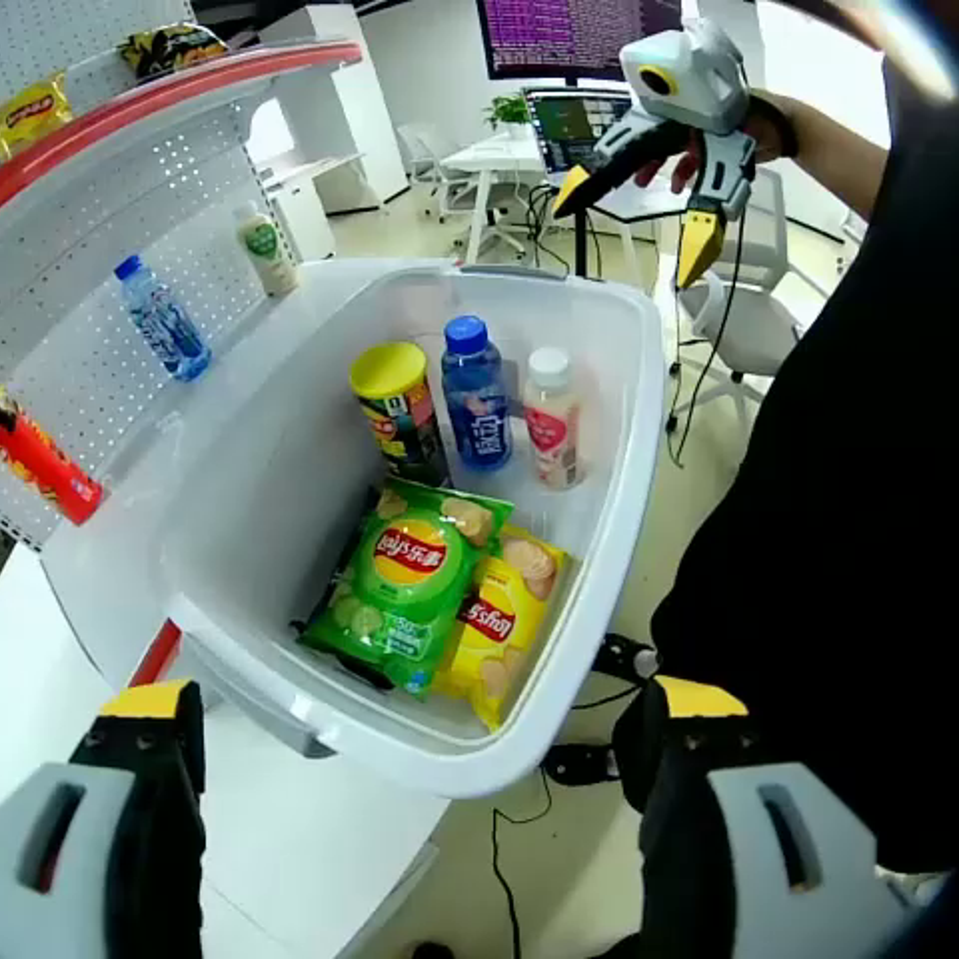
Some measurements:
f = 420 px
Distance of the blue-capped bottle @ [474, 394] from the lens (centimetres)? around 40.8 centimetres
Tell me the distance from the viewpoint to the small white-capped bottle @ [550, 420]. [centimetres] around 39.5 centimetres
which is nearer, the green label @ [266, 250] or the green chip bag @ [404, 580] the green chip bag
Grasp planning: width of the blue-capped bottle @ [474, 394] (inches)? around 2.5 inches
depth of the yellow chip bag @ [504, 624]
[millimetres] around 355 millimetres
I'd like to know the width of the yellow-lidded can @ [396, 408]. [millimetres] around 58 millimetres
